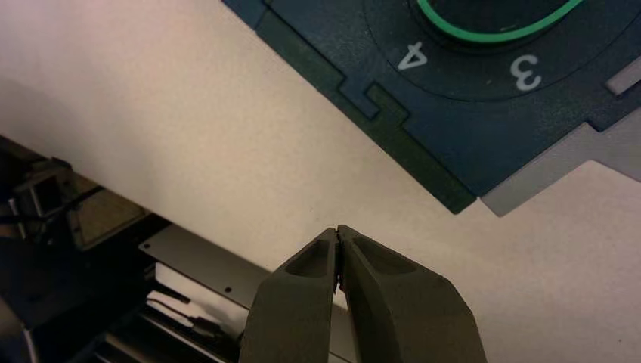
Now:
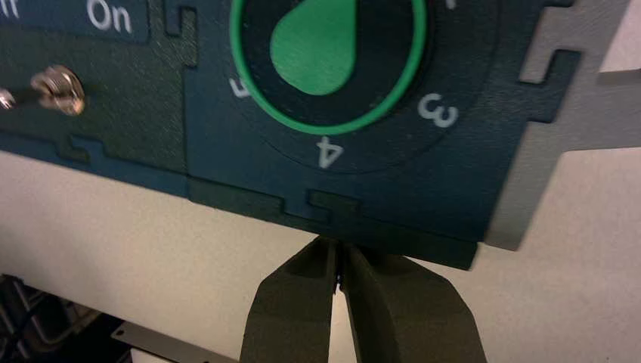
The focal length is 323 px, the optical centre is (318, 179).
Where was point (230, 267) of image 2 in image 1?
[304, 177]
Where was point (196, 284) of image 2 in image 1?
[261, 192]
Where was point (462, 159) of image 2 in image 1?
moved
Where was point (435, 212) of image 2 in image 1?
moved
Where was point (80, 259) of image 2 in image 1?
[140, 151]
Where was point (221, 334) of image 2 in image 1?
[274, 249]
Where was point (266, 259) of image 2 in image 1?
[347, 172]
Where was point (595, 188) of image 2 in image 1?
out of view
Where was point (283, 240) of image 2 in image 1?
[373, 153]
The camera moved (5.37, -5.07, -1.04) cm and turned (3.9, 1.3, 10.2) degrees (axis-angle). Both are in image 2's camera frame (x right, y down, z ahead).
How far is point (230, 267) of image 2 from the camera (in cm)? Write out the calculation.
Same point in image 1: (304, 177)
Lens distortion: small
With the camera's turn undone = (304, 177) rotated by (-3.9, -1.3, -10.2) degrees = (298, 202)
Disparity in x = 298 − 230 = 68 px
Pixels from centre = 298 − 318 = -20 px
Depth = (focal length × move right − pixels from centre × move ahead) / disparity = (323 × 5.37 − (-20) × (-1.04)) / 68 = (1734.51 − 20.8) / 68 = 1713.71 / 68 = 25.2 cm
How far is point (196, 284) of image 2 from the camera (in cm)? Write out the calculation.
Same point in image 1: (261, 192)
Lens distortion: small
With the camera's turn undone = (261, 192) rotated by (-3.9, -1.3, -10.2) degrees = (258, 225)
Disparity in x = 258 − 196 = 62 px
Pixels from centre = 258 − 318 = -60 px
Depth = (focal length × move right − pixels from centre × move ahead) / disparity = (323 × 5.37 − (-60) × (-1.04)) / 62 = (1734.51 − 62.4) / 62 = 1672.11 / 62 = 27.0 cm
